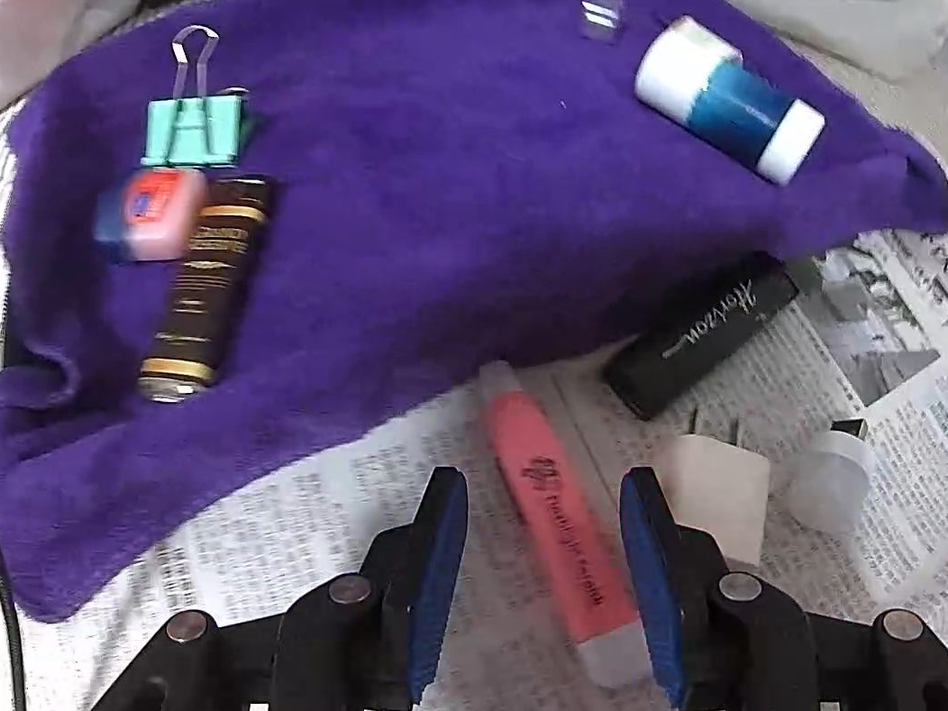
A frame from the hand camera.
How far away from the viewer does the teal binder clip located at x=195, y=128 sit? Tell me briefly.
About 0.165 meters from the camera.
What's the straight distance from the teal binder clip located at x=195, y=128 over to the small pink jar located at x=151, y=215? Tell me briefly.
Just about 0.049 meters.
Find the true width of the pink highlighter located at x=560, y=518. Tell me briefly.
Around 0.016 meters, I'd say.
Depth-wise, which is further back, the purple towel located at x=390, y=186 or the pink highlighter located at x=560, y=518? Tell me briefly.
Farther: the purple towel
